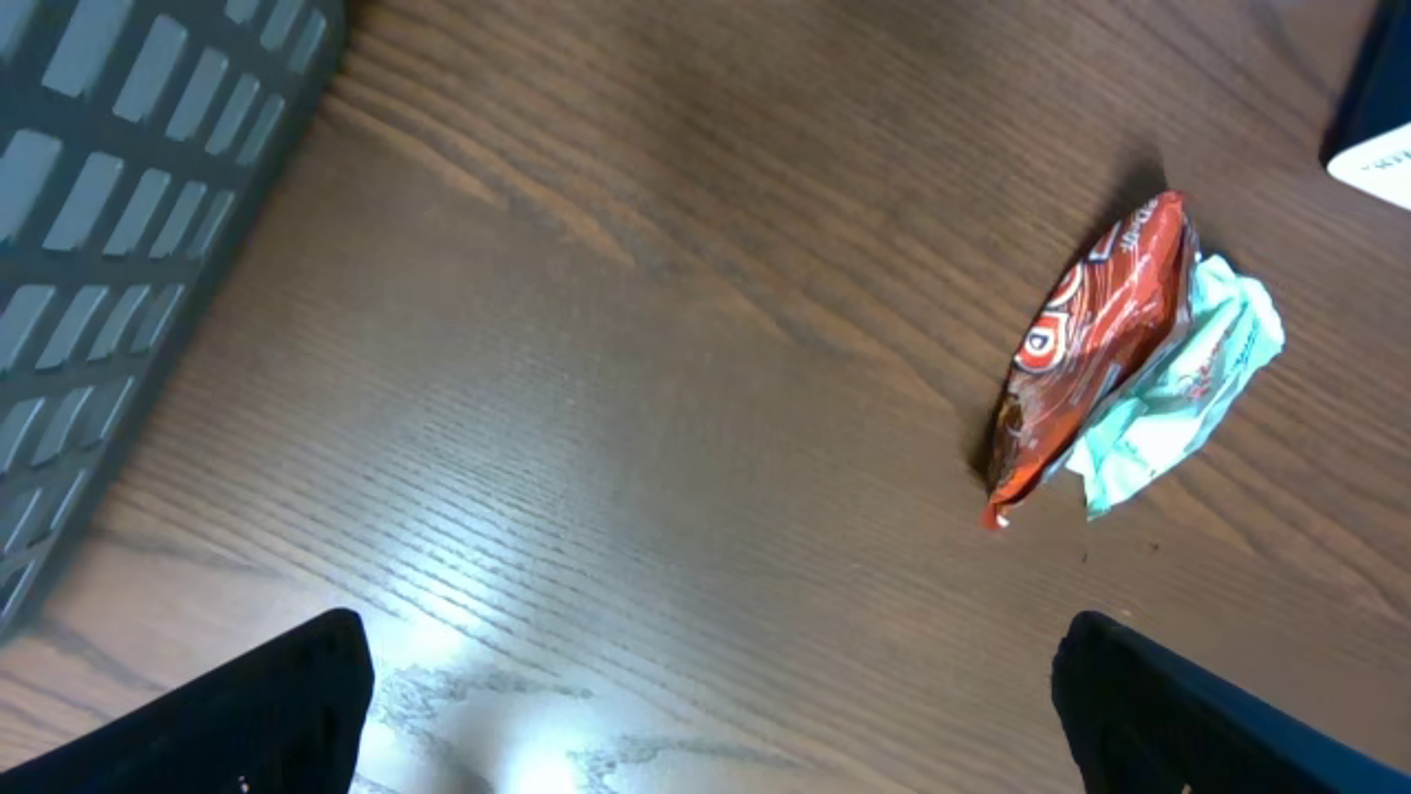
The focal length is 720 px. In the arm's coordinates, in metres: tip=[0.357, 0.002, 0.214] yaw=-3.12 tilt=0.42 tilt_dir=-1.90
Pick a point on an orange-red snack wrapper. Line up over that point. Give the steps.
Orange-red snack wrapper: at (1114, 316)
Where the gripper would land: (631, 442)
Error right in the image ≈ 0.207 m
Error up in the image ≈ 0.059 m
Image right, in the arm's axes = (cos(yaw), sin(yaw)) = (cos(-3.12), sin(-3.12)) = (-1.000, -0.022)
Image up, in the arm's axes = (-sin(yaw), cos(yaw)) = (0.022, -1.000)
Move = error right * image right + error up * image up = 0.207 * (-1.000, -0.022) + 0.059 * (0.022, -1.000) = (-0.206, -0.064) m
New position = tip + move = (0.357, 0.002) + (-0.206, -0.064) = (0.151, -0.062) m
Distance to move = sqrt((-0.206)^2 + (-0.064)^2) = 0.216 m
Lined up to begin with (within 0.02 m)? 0.216 >= 0.02, so no
